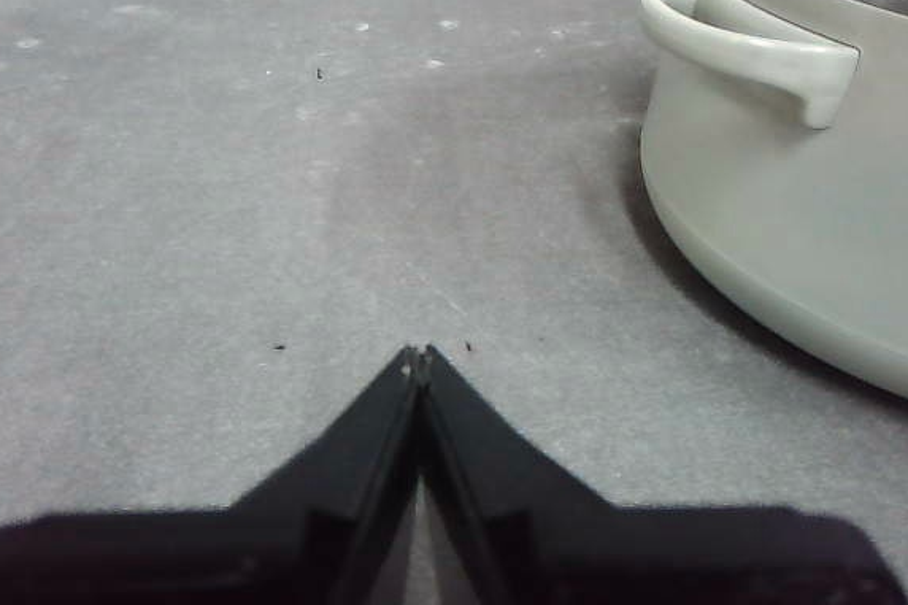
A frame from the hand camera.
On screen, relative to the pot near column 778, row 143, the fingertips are lower.
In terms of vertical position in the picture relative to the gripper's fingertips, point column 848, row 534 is further down.
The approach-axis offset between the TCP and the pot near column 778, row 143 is 0.108m.
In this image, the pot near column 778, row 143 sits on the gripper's right.
